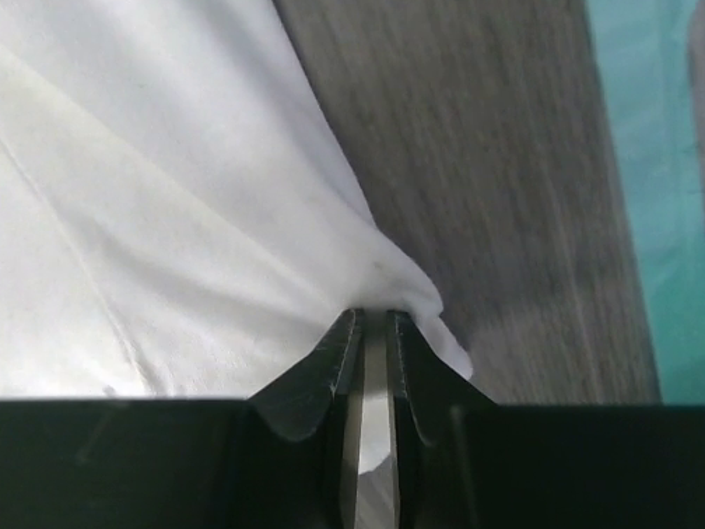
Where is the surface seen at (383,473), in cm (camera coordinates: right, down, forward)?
(1.1, 7.1, 18.7)

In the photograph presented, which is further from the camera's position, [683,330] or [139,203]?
[683,330]

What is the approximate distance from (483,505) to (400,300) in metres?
0.111

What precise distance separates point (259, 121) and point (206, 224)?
0.095ft

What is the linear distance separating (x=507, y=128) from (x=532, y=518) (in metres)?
0.110

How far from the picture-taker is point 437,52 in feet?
0.383

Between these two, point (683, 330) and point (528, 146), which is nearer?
point (528, 146)

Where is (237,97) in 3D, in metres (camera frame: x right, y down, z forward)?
(-0.024, -0.035, 0.117)

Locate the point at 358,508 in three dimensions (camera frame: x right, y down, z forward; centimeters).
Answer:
(0.2, 8.7, 19.7)

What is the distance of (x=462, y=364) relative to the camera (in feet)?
0.527

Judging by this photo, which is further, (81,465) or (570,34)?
(570,34)

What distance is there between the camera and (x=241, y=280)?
140 millimetres

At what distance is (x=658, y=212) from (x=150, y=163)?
127 millimetres

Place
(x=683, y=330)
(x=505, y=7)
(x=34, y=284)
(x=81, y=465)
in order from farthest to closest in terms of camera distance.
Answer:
(x=683, y=330)
(x=34, y=284)
(x=505, y=7)
(x=81, y=465)

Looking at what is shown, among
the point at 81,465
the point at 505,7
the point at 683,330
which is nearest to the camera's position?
the point at 81,465

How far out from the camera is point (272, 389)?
9.0cm

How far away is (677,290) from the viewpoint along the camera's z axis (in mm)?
153

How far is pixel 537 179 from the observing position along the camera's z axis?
133 mm

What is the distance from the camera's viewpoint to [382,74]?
119mm

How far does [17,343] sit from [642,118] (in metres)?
0.168

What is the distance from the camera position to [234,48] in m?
0.112

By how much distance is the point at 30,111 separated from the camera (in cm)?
11.8

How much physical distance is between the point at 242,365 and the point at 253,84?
0.251 feet
